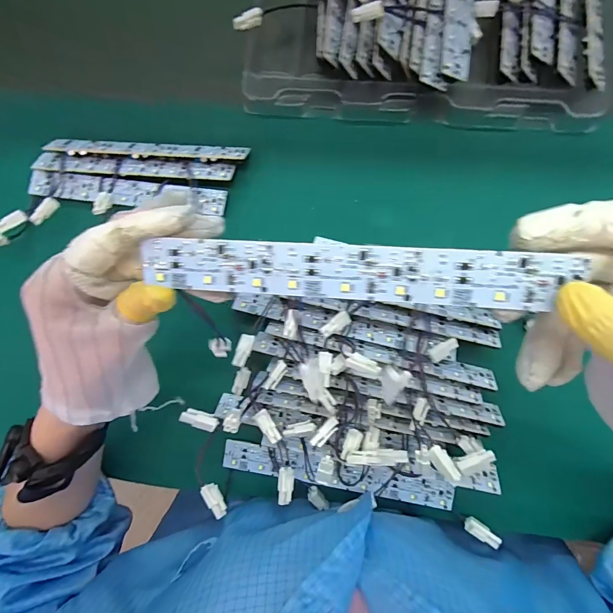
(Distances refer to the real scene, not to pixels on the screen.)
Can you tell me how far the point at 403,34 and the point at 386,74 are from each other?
0.108ft

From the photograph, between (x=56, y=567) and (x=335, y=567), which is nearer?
(x=335, y=567)

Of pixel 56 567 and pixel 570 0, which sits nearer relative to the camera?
pixel 56 567

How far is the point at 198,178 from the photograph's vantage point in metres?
0.335

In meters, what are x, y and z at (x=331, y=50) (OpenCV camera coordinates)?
(0.022, -0.227, 0.324)

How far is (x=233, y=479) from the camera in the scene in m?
0.333

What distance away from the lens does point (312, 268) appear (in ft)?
0.535

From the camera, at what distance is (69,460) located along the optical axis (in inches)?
9.42

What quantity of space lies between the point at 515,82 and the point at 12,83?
62.6cm

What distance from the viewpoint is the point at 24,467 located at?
23.0cm

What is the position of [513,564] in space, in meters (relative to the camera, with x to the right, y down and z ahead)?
(0.165, 0.206, 0.292)

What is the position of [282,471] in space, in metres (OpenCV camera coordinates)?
(-0.019, 0.131, 0.290)

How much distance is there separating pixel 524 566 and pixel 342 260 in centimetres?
30.8

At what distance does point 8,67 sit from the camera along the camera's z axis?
1.632 ft

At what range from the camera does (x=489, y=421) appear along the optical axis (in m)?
0.288

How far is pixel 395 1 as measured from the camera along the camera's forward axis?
317 millimetres

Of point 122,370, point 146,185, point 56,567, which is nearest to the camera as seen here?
point 122,370

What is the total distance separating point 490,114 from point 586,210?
0.733 ft

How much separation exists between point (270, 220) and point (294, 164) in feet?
0.188

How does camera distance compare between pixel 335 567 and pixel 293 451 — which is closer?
pixel 335 567

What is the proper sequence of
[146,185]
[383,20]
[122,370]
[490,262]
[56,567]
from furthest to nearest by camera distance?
[146,185]
[383,20]
[56,567]
[122,370]
[490,262]

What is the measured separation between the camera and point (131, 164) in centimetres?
34.6

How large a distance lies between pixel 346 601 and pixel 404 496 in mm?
126
